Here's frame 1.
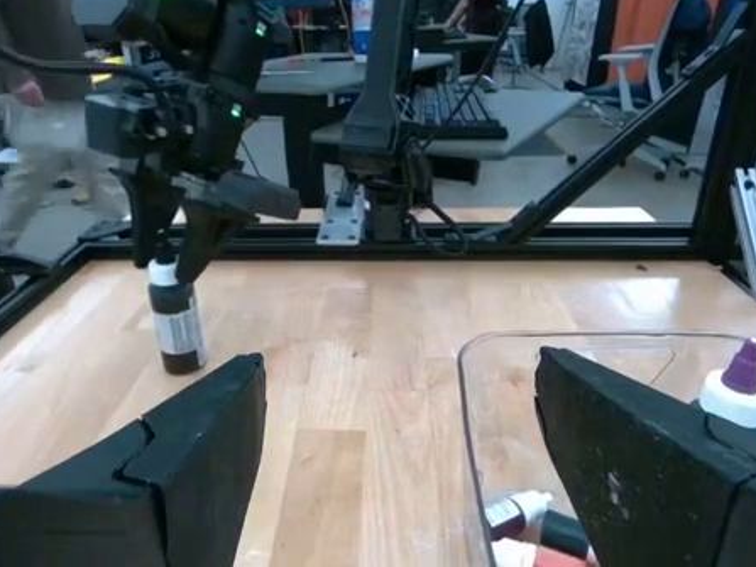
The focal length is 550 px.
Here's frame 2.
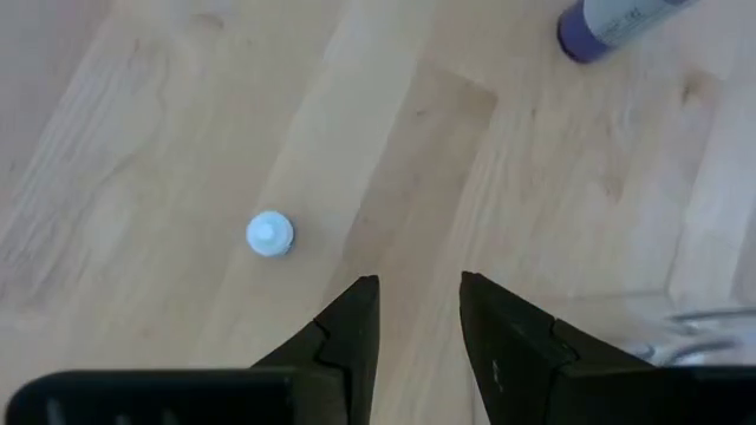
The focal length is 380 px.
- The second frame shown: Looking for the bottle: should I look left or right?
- right
